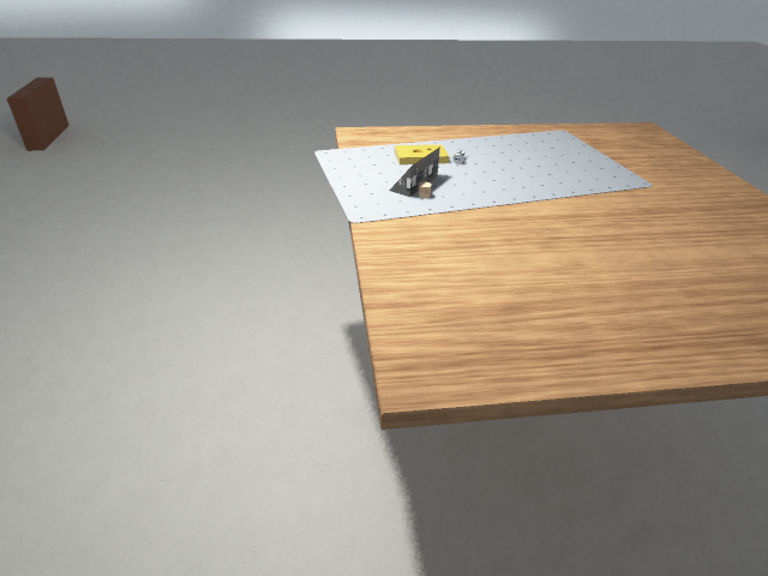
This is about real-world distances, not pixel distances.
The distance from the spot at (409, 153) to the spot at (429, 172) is 121mm.
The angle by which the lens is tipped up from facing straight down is 54 degrees.
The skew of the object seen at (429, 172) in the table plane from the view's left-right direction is 58 degrees.
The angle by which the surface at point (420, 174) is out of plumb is 0 degrees.
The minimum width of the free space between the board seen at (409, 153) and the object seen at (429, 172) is 34mm.
